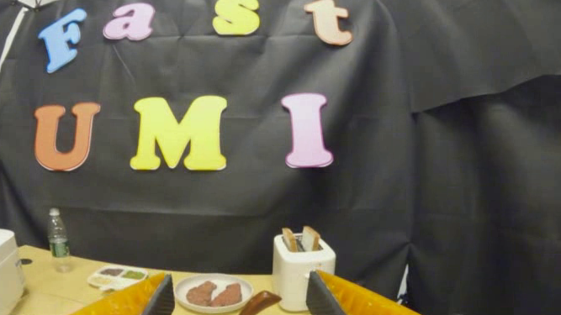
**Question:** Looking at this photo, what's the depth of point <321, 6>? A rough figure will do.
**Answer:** 41 inches

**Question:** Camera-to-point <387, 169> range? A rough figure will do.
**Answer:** 38 inches

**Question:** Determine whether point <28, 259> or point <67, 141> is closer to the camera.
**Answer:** point <28, 259>

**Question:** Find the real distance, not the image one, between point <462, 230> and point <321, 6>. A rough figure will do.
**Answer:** 45 inches

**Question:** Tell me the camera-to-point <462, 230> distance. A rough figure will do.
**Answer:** 28 inches

